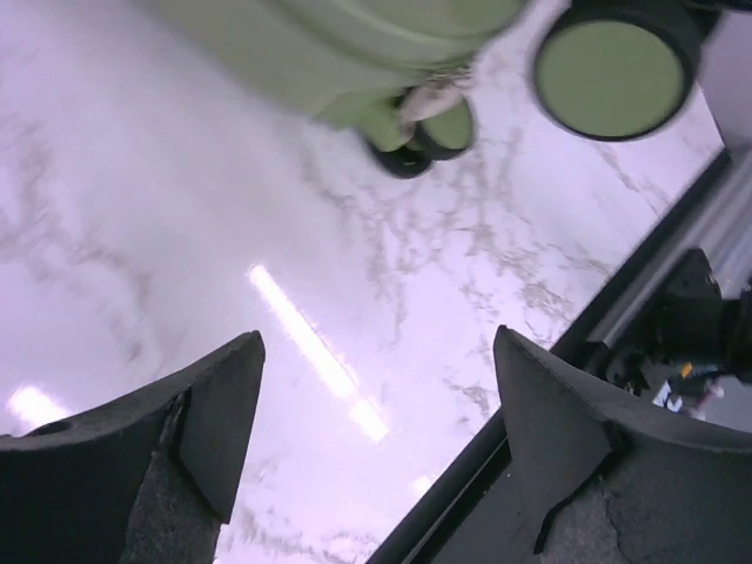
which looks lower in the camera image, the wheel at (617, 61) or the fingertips the fingertips
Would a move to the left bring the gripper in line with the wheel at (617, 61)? no
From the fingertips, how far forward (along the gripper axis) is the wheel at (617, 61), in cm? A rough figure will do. 7
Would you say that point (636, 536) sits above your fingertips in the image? no
